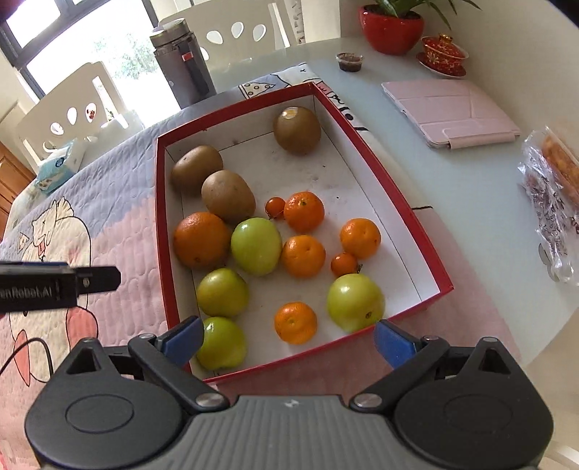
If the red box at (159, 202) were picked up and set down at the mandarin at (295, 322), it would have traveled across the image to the right.
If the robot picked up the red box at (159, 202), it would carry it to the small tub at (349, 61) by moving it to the right in the frame.
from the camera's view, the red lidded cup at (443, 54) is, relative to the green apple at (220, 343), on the right.
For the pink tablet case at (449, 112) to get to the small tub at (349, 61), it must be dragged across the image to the left.
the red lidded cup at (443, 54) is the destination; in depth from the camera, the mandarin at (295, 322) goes farther
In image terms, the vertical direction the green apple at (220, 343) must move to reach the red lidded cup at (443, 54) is up.
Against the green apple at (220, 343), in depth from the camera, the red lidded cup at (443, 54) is farther.
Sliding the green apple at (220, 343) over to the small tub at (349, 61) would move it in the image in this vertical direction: up.
